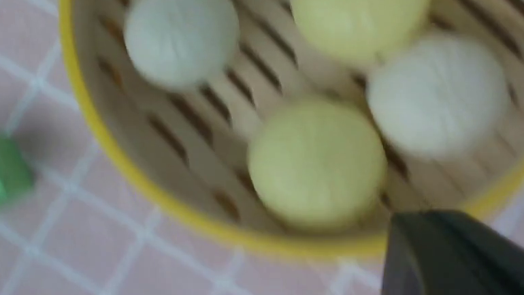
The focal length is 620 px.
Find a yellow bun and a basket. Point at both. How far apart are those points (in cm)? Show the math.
Yellow bun: at (315, 153), depth ~ 24.7 cm
Basket: at (173, 137), depth ~ 29.5 cm
Gap across the image ~ 5.8 cm
Depth gap = 29.5 - 24.7 = 4.8 cm
Straight-line distance = sqrt(gap across the image**2 + depth gap**2) = sqrt(5.8**2 + 4.8**2) = 7.5 cm
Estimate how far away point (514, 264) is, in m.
0.082
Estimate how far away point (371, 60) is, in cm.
27.5
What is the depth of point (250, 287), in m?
0.310
